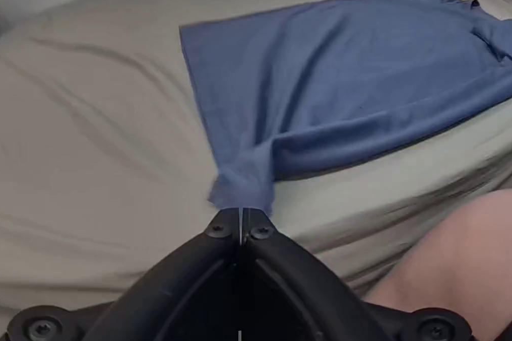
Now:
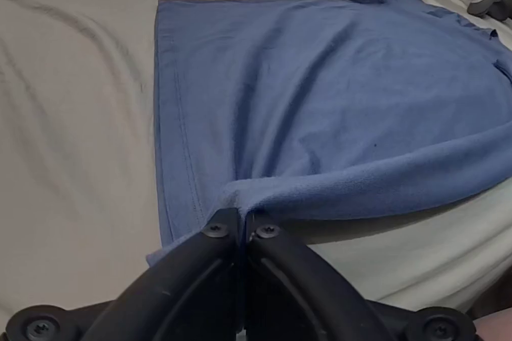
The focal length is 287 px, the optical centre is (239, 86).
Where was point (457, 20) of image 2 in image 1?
out of view
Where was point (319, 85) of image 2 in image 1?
[319, 72]
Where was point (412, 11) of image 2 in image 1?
out of view
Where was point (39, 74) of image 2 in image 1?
[101, 99]
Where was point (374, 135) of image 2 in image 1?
[362, 99]
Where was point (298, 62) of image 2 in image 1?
[301, 58]
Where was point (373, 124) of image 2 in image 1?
[361, 92]
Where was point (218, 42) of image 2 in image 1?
[238, 52]
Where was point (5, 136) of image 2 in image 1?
[89, 145]
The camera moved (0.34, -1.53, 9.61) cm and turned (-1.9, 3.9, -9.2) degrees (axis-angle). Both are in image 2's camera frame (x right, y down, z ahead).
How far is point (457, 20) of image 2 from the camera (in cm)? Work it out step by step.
Match in image 1: out of view, so can't triangulate
Depth ~ 45.6 cm
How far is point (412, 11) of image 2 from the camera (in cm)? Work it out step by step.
Match in image 1: out of view, so can't triangulate
Depth ~ 49.7 cm
